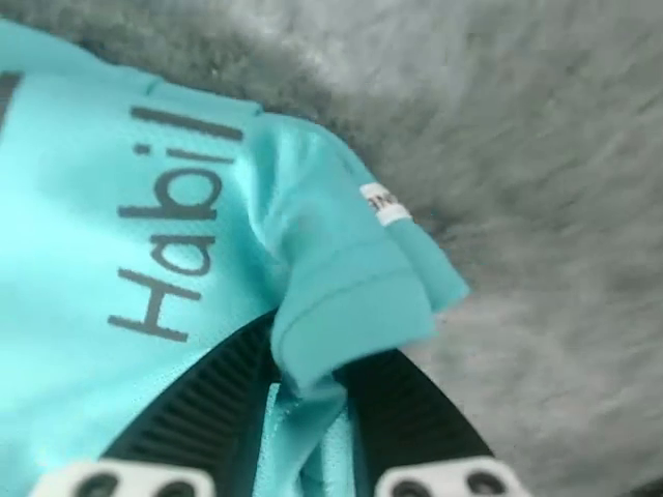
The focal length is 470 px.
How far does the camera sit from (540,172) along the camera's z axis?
0.334 ft

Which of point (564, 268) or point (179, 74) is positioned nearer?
point (179, 74)

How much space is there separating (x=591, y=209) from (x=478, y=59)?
0.144ft

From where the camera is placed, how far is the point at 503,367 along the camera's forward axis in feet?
0.44

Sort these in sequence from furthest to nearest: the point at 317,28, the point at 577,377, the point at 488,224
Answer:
the point at 577,377 → the point at 488,224 → the point at 317,28

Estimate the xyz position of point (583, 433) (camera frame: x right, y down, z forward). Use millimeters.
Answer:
(76, 58, 147)

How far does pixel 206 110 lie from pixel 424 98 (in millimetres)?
43

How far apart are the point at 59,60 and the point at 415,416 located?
0.10 metres

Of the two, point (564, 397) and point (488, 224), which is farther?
point (564, 397)

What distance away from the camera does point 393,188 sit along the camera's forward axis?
4.16 inches

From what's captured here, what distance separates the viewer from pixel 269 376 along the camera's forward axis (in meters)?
0.11

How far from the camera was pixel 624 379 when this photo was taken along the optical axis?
5.27 inches

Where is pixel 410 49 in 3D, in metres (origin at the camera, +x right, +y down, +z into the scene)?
(0.013, -0.038, 0.089)

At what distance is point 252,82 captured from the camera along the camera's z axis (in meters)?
0.09

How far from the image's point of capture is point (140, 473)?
71 mm

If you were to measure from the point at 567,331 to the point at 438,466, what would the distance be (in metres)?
0.07

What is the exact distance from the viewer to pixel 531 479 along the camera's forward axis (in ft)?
0.53
